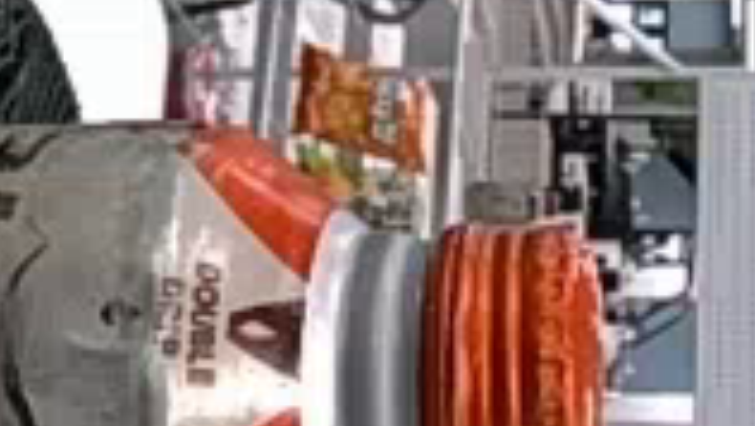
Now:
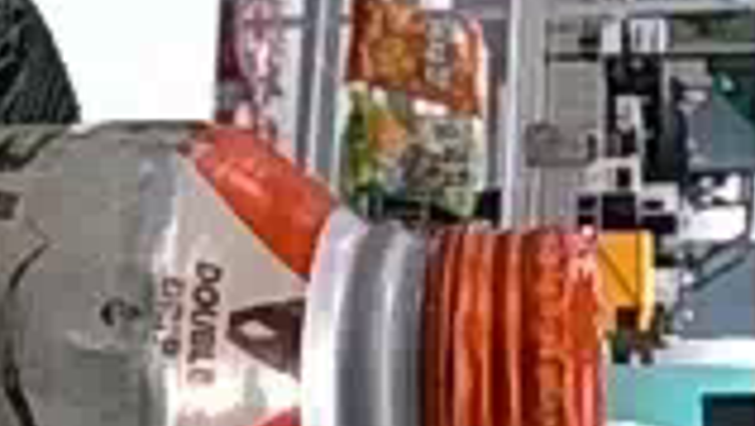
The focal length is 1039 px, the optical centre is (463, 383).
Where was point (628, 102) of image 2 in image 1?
[573, 160]
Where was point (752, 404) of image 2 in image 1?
out of view
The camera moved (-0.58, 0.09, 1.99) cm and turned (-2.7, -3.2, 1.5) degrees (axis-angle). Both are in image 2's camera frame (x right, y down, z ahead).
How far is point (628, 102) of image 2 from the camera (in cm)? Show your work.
Match in image 1: (573, 160)
Lens distortion: small
With the camera's turn undone = (573, 160) rotated by (2.7, 3.2, -1.5) degrees = (627, 103)
Disparity in x = 627 - 628 = -1 px, too small to triangulate
Estimated depth: about 845.5 cm
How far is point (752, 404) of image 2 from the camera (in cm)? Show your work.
Match in image 1: out of view, so can't triangulate
Estimated depth: about 158.3 cm
